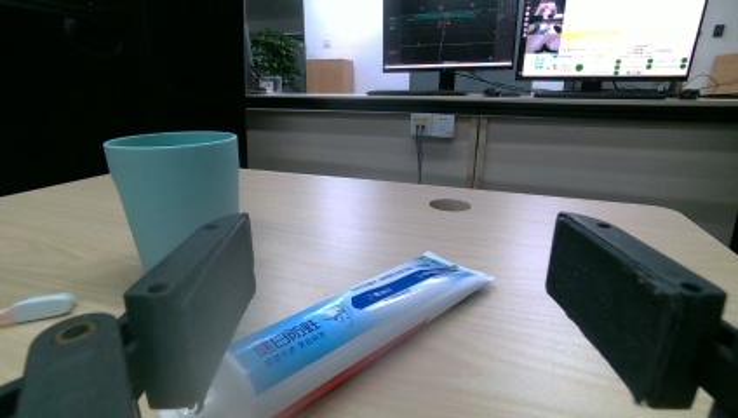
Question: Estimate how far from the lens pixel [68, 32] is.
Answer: 1.18 m

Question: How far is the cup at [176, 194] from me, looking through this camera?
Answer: 0.24 m

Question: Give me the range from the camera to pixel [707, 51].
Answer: 1.79 m

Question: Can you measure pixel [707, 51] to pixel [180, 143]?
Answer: 2.41 m

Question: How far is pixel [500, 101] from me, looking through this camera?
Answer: 1.18 m

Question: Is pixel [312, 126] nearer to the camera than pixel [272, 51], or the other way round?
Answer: Pixel [312, 126]

